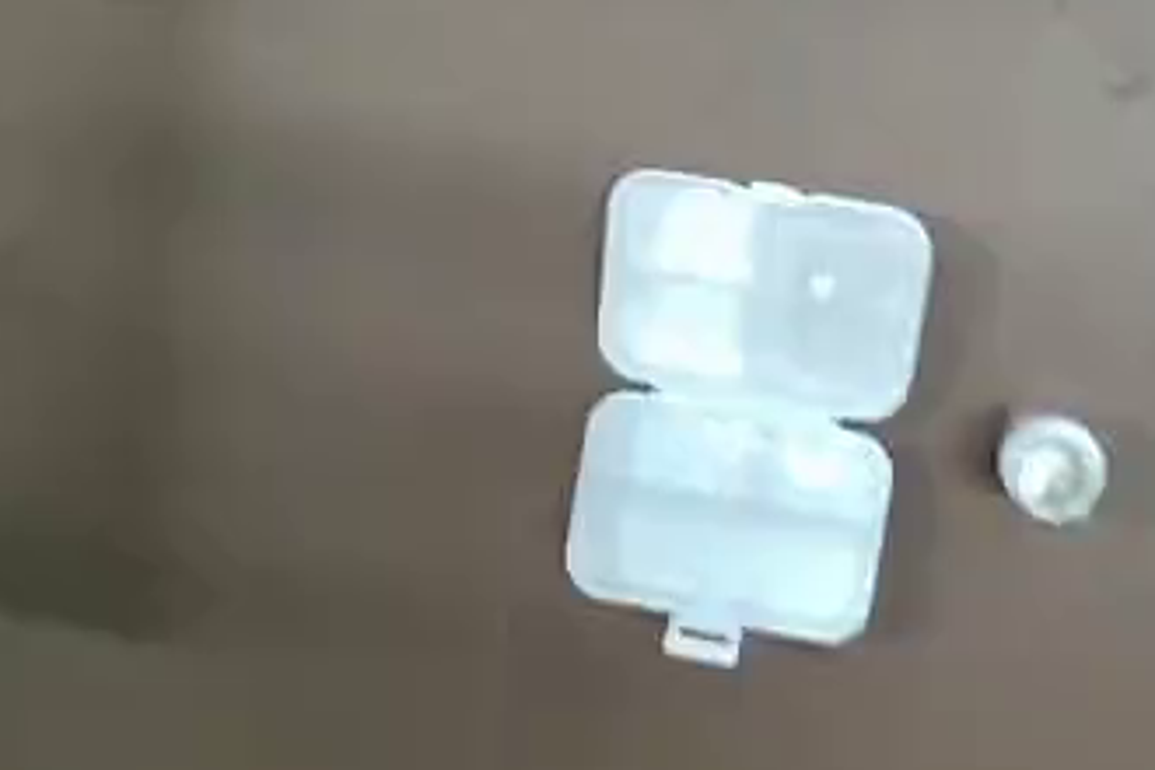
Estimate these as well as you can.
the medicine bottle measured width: 0.037 m
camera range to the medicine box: 0.475 m
